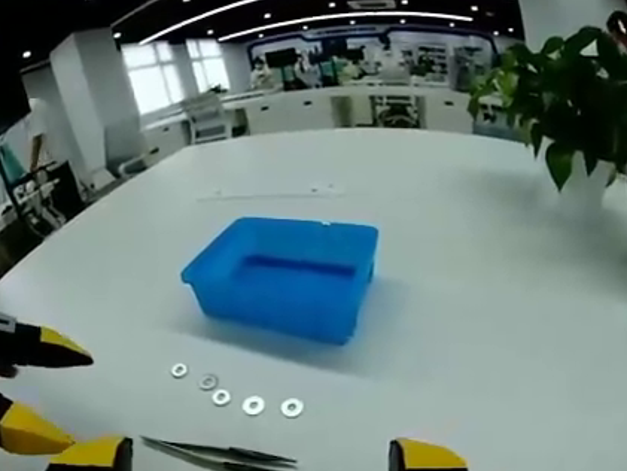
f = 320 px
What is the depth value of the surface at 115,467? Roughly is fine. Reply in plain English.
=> 6 cm, roughly.
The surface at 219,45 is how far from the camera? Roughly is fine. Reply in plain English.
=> The camera is 512 cm from the surface at 219,45.
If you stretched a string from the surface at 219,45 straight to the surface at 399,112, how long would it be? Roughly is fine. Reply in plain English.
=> It's about 357 cm.
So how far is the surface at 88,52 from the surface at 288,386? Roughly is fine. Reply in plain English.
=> Straight line: 408 cm.
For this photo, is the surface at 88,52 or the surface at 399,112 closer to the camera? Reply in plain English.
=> Pretty sure it's the surface at 88,52.
